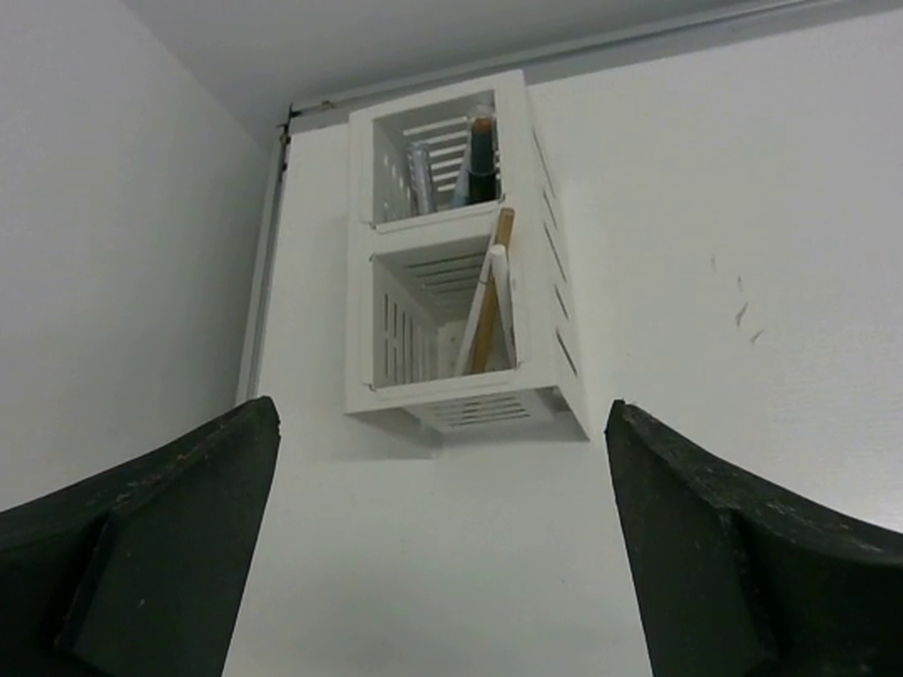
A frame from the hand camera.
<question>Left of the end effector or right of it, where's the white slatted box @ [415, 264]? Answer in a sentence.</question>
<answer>The side of the gripper that the white slatted box @ [415, 264] is on is the left.</answer>
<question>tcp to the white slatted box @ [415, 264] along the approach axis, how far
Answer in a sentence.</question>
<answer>Projected onto the approach axis, the distance from the fingertips to the white slatted box @ [415, 264] comes to 17.9 centimetres.</answer>
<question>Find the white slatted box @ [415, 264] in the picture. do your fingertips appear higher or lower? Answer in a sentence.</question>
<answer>In the picture, the fingertips appear lower than the white slatted box @ [415, 264].</answer>
